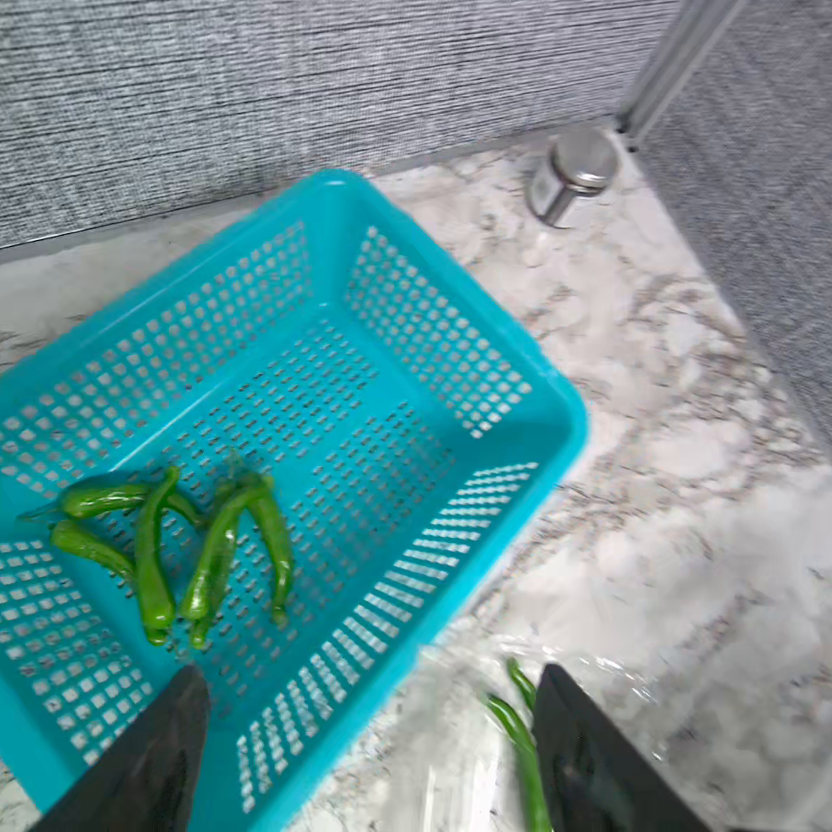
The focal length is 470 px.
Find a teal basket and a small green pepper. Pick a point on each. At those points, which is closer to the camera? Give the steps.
Teal basket: at (316, 351), depth ≈ 40.5 cm
Small green pepper: at (76, 541), depth ≈ 30.8 cm
Depths: 30.8 < 40.5
Answer: small green pepper
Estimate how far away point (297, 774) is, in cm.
22.2
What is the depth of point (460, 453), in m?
0.391
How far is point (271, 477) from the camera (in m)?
0.351
